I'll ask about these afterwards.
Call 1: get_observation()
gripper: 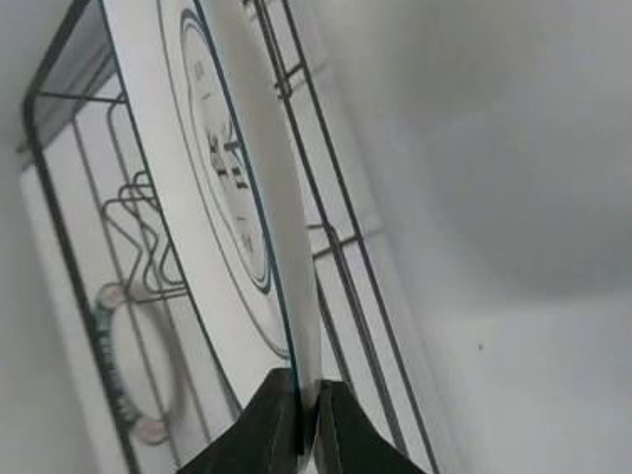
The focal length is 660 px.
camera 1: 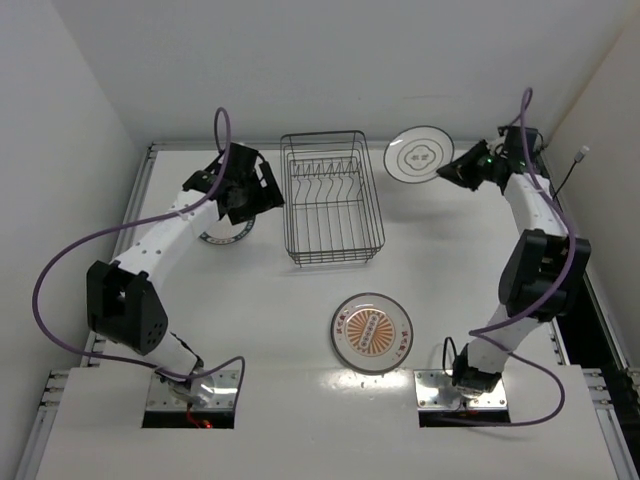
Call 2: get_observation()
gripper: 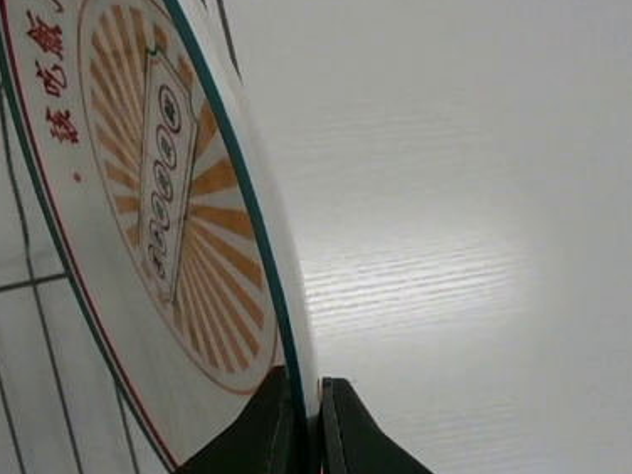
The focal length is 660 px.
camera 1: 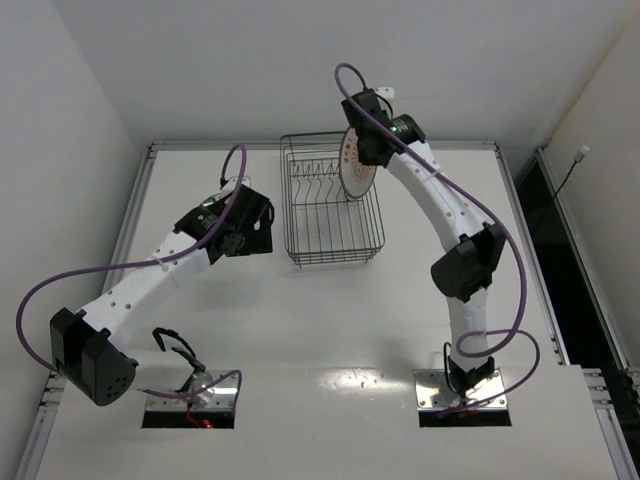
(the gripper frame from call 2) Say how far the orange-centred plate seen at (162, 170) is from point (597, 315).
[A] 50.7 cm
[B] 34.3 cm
[B]
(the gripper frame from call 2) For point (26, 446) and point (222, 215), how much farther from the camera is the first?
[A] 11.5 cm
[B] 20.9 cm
[B]
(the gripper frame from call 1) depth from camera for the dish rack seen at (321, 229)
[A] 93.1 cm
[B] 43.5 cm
[B]
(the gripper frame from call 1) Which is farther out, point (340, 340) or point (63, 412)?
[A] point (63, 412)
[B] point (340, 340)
[A]
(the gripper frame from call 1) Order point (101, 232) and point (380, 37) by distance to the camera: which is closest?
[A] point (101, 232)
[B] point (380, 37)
[B]
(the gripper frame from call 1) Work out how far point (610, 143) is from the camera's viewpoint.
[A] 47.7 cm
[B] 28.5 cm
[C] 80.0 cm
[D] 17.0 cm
[B]
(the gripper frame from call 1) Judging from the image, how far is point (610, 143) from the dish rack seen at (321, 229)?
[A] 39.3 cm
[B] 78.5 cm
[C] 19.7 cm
[C]
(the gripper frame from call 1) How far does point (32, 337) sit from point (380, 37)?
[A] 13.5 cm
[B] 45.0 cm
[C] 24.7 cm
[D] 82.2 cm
[D]
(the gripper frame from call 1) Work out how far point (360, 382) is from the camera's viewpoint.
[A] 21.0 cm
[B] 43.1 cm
[B]
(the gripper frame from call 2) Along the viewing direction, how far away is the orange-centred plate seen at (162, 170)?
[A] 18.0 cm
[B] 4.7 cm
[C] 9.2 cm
[A]
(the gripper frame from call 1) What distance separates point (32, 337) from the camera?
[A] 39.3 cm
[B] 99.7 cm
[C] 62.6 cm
[B]
